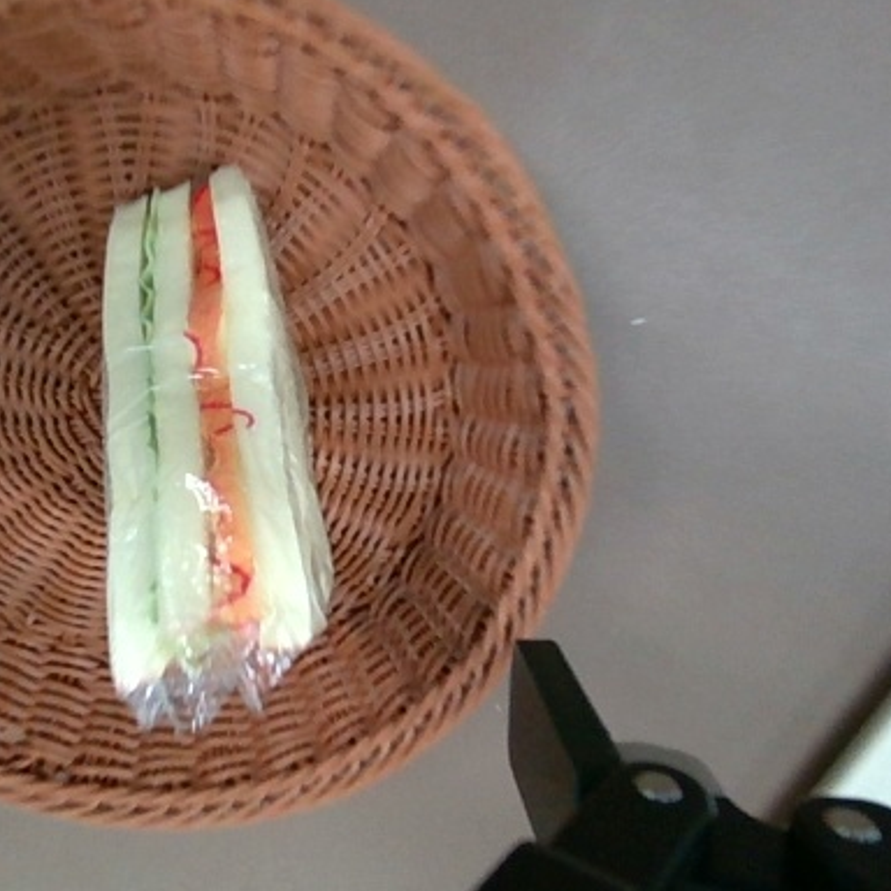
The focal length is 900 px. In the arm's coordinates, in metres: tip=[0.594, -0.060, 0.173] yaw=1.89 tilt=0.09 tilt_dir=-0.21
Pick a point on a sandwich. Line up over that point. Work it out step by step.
Sandwich: at (205, 446)
Where the gripper would land: (283, 497)
Gap right in the picture ≈ -0.021 m
Gap up in the picture ≈ 0.012 m
Picture right, in the arm's axes = (cos(yaw), sin(yaw)) = (cos(1.89), sin(1.89)) = (-0.314, 0.949)
Picture up, in the arm's axes = (-sin(yaw), cos(yaw)) = (-0.949, -0.314)
Move = gap right × picture right + gap up × picture up = -0.021 × (-0.314, 0.949) + 0.012 × (-0.949, -0.314) = (-0.005, -0.024) m
New position = tip + move = (0.594, -0.060) + (-0.005, -0.024) = (0.589, -0.084) m
Length of the move = √((-0.005)² + (-0.024)²) = 0.025 m
Lined up already (within 0.02 m)? 0.025 ≥ 0.02, so no
